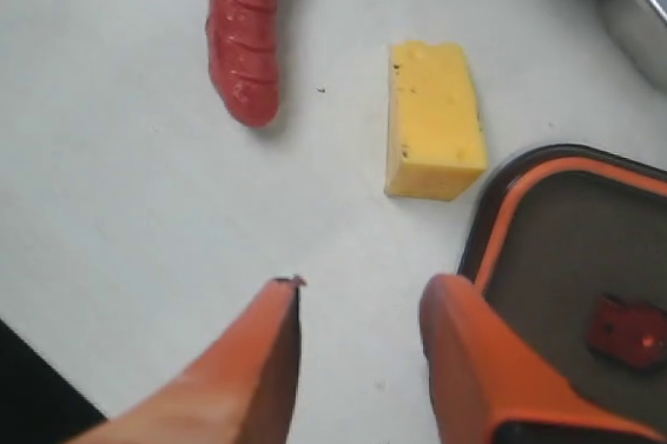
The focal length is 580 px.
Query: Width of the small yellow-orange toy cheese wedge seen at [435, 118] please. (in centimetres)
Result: 3.9 centimetres
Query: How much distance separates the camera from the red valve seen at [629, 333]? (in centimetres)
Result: 27.4 centimetres
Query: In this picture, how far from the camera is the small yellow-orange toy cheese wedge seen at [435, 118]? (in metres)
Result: 0.234 metres
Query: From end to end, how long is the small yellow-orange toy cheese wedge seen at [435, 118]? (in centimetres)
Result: 6.9 centimetres
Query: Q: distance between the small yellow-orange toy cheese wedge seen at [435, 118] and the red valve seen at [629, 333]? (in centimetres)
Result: 14.2 centimetres
